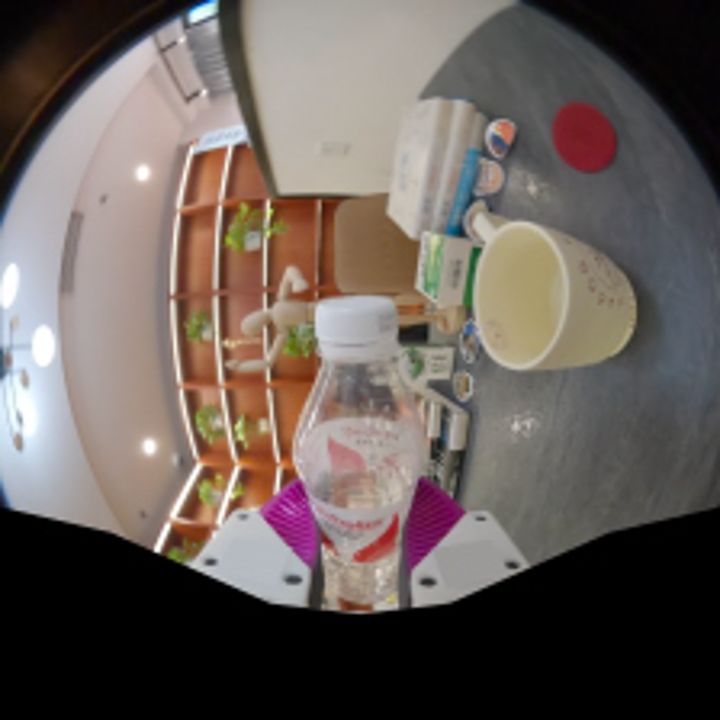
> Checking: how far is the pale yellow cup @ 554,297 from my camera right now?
184 mm
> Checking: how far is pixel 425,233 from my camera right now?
341 mm
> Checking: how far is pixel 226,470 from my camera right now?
2466 mm
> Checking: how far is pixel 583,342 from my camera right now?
117 mm
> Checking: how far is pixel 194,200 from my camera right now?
1996 mm
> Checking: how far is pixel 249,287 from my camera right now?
2304 mm
